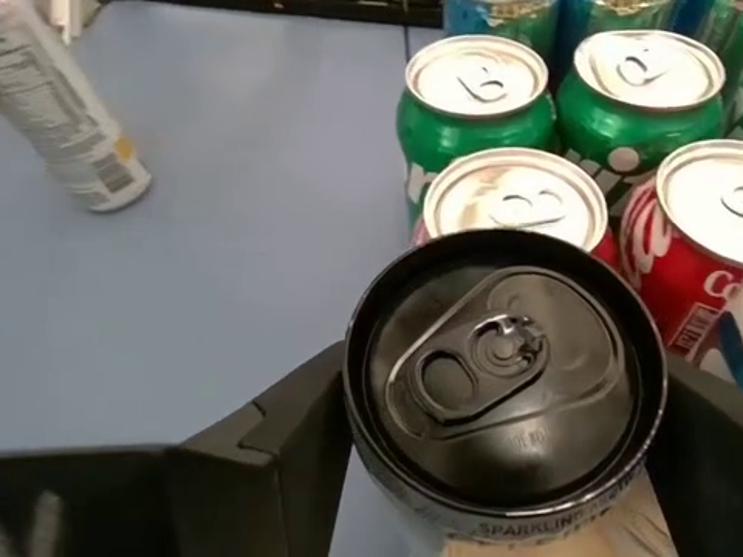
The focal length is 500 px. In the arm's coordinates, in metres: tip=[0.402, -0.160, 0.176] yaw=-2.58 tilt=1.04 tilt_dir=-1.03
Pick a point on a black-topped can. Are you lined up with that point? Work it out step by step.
Black-topped can: at (502, 379)
Going straight down, the gripper lands at: (494, 366)
Error right in the image ≈ -0.001 m
Error up in the image ≈ -0.011 m
Image right, in the arm's axes = (cos(yaw), sin(yaw)) = (cos(-2.58), sin(-2.58)) = (-0.846, -0.533)
Image up, in the arm's axes = (-sin(yaw), cos(yaw)) = (0.533, -0.846)
Move = error right × image right + error up × image up = -0.001 × (-0.846, -0.533) + (-0.011) × (0.533, -0.846) = (-0.005, 0.010) m
Goal = tip + move = (0.402, -0.160) + (-0.005, 0.010) = (0.397, -0.150) m
Distance to move = √((-0.005)² + 0.010²) = 0.011 m
Lined up (within 0.02 m)? 0.011 < 0.02, so yes
